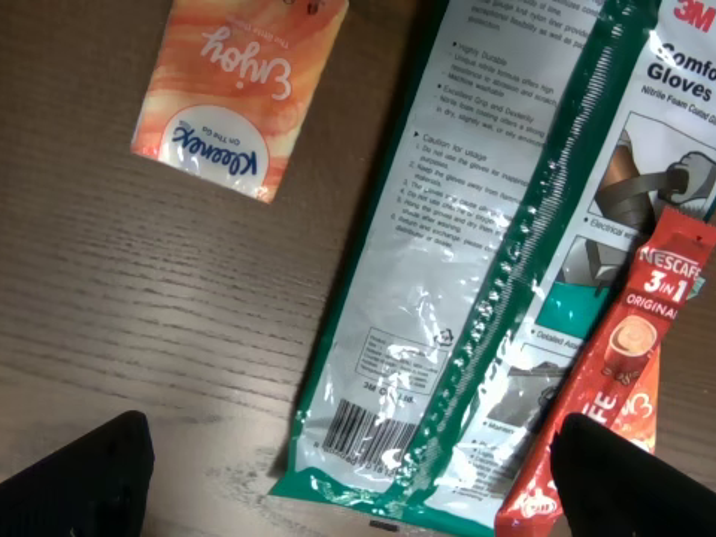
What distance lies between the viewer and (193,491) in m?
0.235

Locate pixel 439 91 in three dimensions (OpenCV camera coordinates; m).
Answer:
(0.029, -0.064, 0.176)

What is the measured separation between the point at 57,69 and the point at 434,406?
0.652 feet

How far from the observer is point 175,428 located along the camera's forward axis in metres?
0.223

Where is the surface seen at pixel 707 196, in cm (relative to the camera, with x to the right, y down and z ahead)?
(13.8, -2.9, 19.3)

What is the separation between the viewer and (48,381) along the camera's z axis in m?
0.205

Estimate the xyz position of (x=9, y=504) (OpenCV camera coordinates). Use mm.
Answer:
(-45, 30, 60)

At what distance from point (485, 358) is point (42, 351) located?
0.187m

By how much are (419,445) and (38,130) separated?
0.202 meters

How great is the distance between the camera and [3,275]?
0.189 meters

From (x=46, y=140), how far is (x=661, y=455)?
0.351 m

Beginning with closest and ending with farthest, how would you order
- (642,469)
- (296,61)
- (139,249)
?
(642,469), (296,61), (139,249)

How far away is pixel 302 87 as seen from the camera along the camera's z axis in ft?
0.532

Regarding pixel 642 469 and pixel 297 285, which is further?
pixel 297 285

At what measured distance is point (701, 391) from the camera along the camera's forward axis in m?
0.274

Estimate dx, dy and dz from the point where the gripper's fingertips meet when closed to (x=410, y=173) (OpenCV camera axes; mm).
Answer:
(23, -69, 88)

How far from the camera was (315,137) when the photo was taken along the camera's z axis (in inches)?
7.72

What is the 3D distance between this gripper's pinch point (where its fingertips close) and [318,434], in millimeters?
134

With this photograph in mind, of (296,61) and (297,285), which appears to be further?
(297,285)

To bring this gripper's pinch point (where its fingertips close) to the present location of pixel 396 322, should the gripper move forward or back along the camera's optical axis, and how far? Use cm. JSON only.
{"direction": "forward", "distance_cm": 10.6}

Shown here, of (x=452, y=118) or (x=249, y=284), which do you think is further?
(x=249, y=284)

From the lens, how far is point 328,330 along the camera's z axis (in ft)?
0.684

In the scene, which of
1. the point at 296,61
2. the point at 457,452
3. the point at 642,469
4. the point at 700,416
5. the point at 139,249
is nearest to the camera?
the point at 642,469

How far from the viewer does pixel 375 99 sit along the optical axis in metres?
0.196

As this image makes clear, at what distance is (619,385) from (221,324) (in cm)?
17.3

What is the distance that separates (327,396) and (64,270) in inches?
4.77

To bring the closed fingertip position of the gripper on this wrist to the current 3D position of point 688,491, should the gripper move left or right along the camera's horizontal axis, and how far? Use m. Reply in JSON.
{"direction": "right", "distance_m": 0.046}
